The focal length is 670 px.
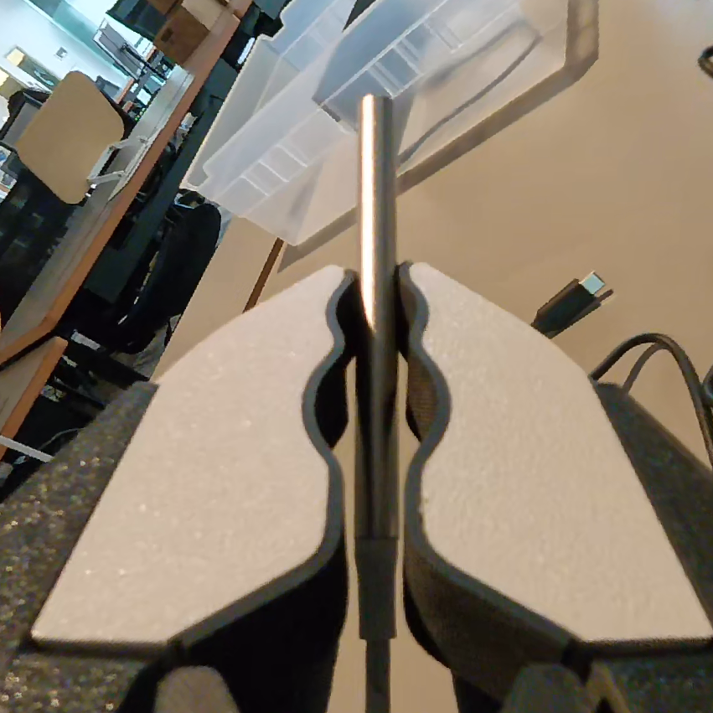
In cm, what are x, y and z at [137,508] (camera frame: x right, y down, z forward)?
(-2.4, 1.7, 7.7)

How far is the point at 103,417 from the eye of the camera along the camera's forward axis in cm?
9.0

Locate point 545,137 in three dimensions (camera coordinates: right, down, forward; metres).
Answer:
(0.102, -0.120, 0.359)

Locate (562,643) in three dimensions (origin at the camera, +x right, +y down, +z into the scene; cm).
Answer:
(1.9, 2.6, 6.3)

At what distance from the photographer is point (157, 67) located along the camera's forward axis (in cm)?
385.9

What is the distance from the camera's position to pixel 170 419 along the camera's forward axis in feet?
0.292

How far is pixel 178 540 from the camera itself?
2.89 inches

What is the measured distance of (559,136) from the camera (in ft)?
1.148

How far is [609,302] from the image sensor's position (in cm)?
26.3

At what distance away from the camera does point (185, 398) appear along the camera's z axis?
0.093 meters

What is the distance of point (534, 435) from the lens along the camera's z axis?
8.6 cm

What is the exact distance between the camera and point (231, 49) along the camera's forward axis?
7.925 feet
